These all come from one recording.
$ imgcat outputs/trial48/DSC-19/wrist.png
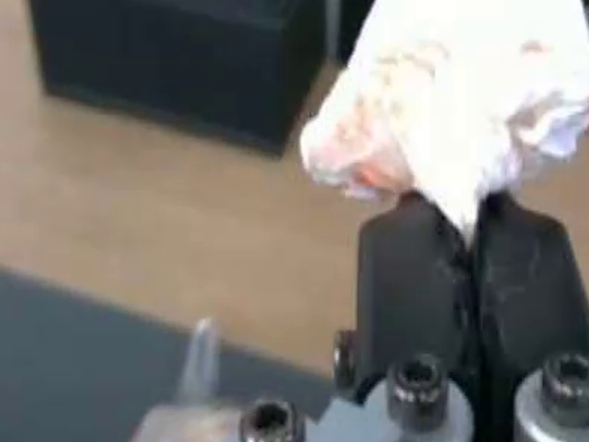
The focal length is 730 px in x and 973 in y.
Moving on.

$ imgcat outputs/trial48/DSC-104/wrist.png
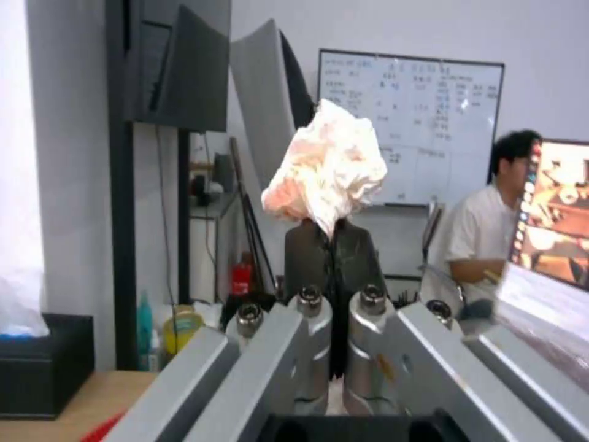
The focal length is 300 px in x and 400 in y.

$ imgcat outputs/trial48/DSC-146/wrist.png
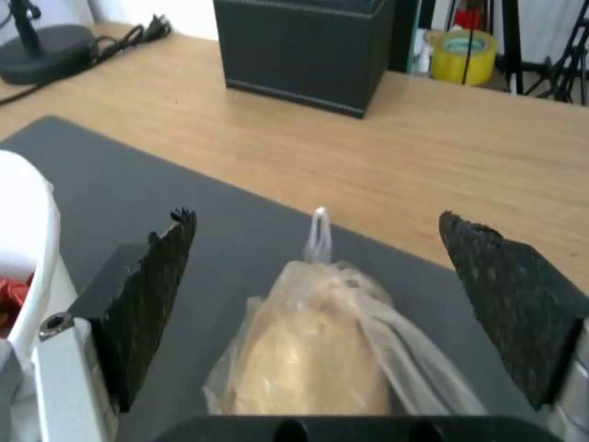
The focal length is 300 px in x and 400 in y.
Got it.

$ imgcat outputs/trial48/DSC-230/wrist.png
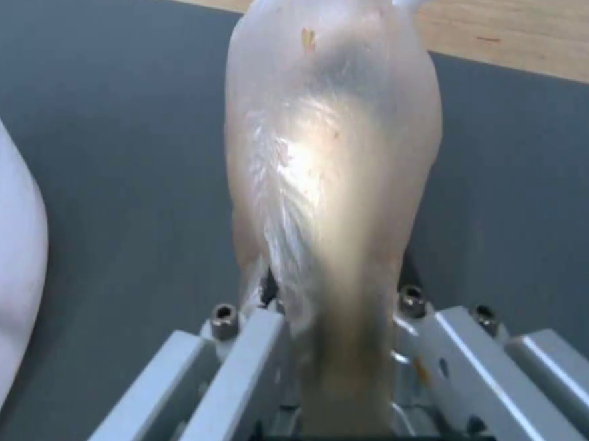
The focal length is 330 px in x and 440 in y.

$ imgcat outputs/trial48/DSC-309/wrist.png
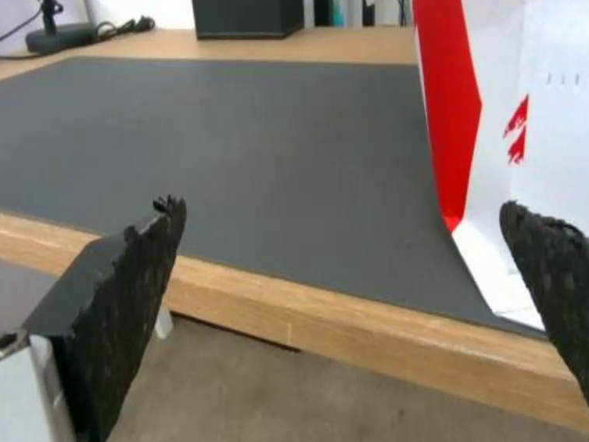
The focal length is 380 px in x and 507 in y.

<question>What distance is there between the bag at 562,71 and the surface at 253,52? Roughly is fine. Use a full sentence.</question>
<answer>The estimated distance from the surface at 253,52 to the bag at 562,71 is 22 in.</answer>
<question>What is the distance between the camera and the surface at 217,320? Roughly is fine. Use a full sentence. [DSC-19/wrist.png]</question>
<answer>The surface at 217,320 has a depth from the camera of 17 in.</answer>
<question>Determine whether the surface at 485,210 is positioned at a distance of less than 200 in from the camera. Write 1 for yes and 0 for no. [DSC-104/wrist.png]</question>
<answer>1</answer>
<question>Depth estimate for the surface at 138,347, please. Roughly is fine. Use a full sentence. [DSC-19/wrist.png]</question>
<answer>The range from the camera to the surface at 138,347 is 17 in.</answer>
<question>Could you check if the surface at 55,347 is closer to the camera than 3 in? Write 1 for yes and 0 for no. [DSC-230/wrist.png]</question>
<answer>0</answer>
